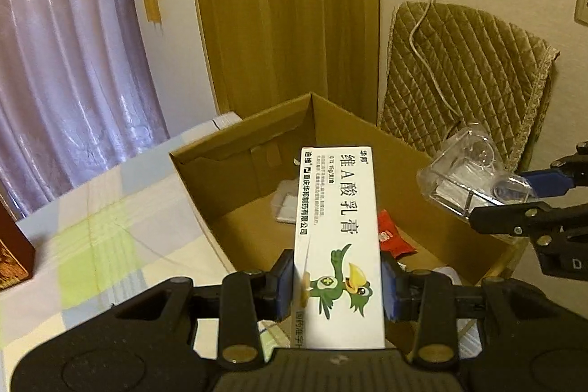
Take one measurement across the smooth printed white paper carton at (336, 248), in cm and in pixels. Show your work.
Physical size ≈ 3.5 cm
Edge pixels: (294, 248), (379, 248)
Apparent size = 379 - 294 = 85 px
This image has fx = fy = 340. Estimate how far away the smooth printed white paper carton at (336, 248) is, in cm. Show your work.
Depth = focal length · physical size / apparent size = 340 · 3.5 / 85 = 14.0 cm
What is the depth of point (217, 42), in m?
0.58
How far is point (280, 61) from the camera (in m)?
0.70
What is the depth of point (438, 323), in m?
0.07
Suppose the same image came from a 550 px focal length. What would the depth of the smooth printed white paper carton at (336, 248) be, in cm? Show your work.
Depth = focal length · physical size / apparent size = 550 · 3.5 / 85 = 22.6 cm
